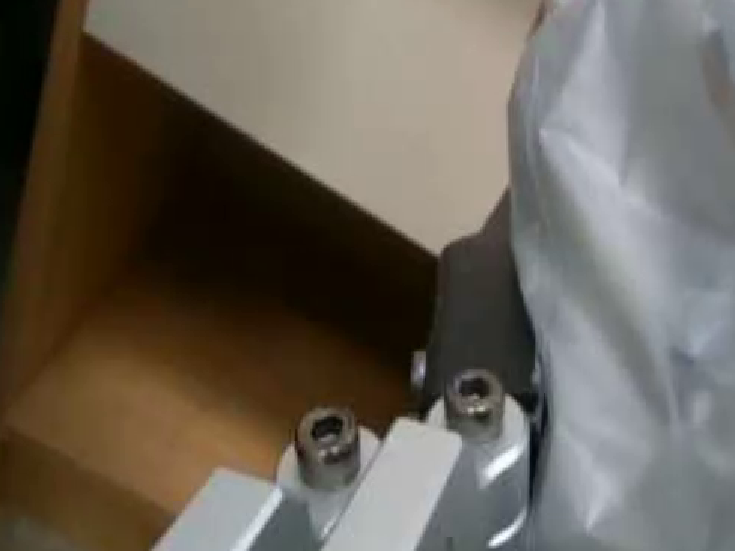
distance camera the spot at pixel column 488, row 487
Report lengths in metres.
~0.093 m.
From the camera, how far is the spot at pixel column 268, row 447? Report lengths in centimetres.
~55.0 cm.
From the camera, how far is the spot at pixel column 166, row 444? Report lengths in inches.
~20.5 in.
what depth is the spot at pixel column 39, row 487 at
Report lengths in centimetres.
~50.8 cm.
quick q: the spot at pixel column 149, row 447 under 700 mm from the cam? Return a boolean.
True
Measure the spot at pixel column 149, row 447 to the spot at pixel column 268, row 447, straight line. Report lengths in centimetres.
~8.0 cm.
